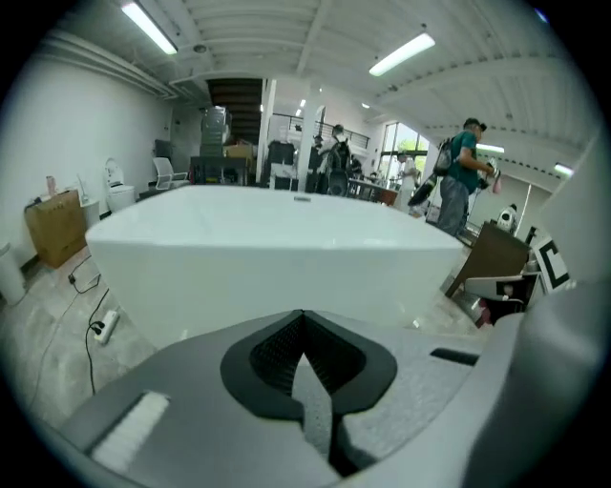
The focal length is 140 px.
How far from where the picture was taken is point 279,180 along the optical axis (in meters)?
2.399

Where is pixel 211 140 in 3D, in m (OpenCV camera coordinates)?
(-1.885, -2.070, 2.318)

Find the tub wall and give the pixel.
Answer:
[285,247]

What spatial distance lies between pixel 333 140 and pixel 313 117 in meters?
1.039

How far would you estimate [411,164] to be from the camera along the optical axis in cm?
232.6

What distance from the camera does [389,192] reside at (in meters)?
3.279

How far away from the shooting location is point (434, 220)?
4.185m

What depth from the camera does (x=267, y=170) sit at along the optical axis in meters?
2.913

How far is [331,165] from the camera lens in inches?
79.70

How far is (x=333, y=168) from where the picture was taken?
2.030 metres

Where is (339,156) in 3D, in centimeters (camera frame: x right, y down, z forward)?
(53.7, -125.2, 193.4)

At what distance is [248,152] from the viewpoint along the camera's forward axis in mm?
2415
